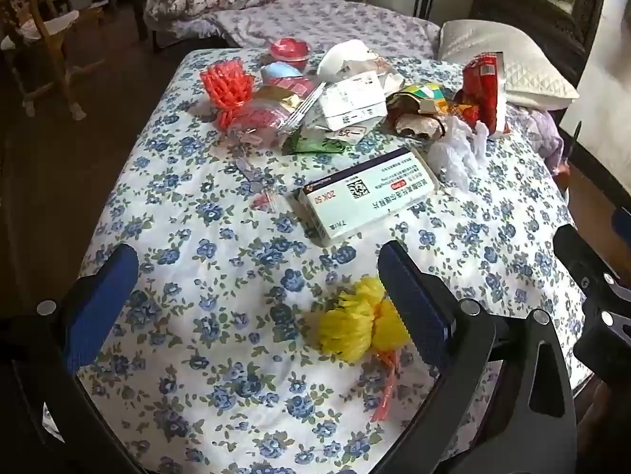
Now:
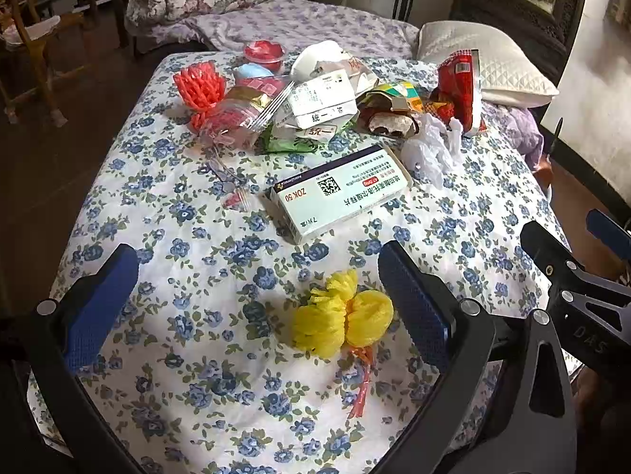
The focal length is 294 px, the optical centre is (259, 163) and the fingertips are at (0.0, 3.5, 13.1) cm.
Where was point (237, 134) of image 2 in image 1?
[265, 134]
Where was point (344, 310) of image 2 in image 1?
[372, 314]
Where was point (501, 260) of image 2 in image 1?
[522, 266]
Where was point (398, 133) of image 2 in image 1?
[424, 136]
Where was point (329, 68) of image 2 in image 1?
[356, 68]
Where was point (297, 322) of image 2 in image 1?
[324, 325]
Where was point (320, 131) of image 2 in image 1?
[350, 133]
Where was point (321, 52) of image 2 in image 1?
[348, 51]
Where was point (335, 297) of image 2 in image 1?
[363, 301]
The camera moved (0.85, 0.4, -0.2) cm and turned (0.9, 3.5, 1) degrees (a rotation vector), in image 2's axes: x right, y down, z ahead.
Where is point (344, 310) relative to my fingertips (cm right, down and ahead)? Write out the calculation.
Match in image 1: (372, 314)
Lens distortion: too large to triangulate
Estimated depth ≈ 13.9 cm
Right of the camera ≈ 4.6 cm
Down from the camera ≈ 7.9 cm
From the fingertips = (right, down, depth) - fingertips = (4.6, 7.9, 13.9) - (0.0, 3.5, 13.1) = (4.6, 4.4, 0.8) cm
Would closing now pinch that exact spot? no
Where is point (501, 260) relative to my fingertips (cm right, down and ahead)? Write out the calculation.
Match in image 1: (522, 266)
Lens distortion: too large to triangulate
Estimated depth ≈ 17.5 cm
Right of the camera ≈ 20.6 cm
Down from the camera ≈ 8.2 cm
From the fingertips = (right, down, depth) - fingertips = (20.6, 8.2, 17.5) - (0.0, 3.5, 13.1) = (20.6, 4.7, 4.4) cm
Would closing now pinch that exact spot? no
